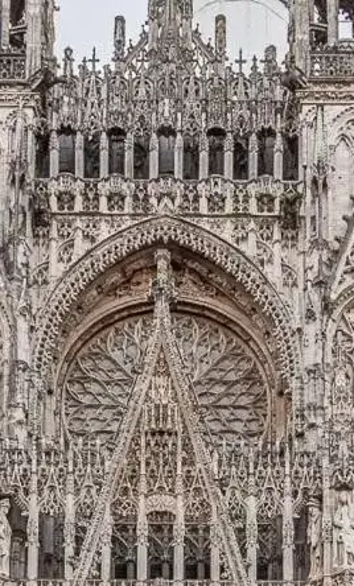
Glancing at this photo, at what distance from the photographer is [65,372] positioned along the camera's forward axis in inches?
1344

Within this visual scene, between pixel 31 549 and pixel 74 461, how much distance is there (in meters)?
1.58

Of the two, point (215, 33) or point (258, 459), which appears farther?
point (215, 33)

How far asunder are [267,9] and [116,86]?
60.8ft

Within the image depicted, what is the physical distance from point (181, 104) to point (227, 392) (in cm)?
515

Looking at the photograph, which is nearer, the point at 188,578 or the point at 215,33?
the point at 188,578

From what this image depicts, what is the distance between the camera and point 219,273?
34.3 meters

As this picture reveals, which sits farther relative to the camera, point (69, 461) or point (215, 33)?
point (215, 33)

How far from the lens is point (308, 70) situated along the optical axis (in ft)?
114

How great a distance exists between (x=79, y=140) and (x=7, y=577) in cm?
867

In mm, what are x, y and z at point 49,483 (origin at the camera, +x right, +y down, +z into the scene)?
(-1989, 2974, 30766)

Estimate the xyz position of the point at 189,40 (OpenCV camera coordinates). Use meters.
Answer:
(0.23, -4.58, 36.22)

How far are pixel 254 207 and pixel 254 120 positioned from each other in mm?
1777

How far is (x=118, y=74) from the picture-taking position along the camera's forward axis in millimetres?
35376

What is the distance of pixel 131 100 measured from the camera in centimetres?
3510

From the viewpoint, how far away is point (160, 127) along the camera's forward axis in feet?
114

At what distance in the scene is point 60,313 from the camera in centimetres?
3364

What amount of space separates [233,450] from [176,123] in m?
6.42

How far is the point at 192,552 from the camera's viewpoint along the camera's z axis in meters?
30.5

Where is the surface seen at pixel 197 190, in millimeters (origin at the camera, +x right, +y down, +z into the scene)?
(353, -1761, 34279)

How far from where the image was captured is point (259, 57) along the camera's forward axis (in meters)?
36.5
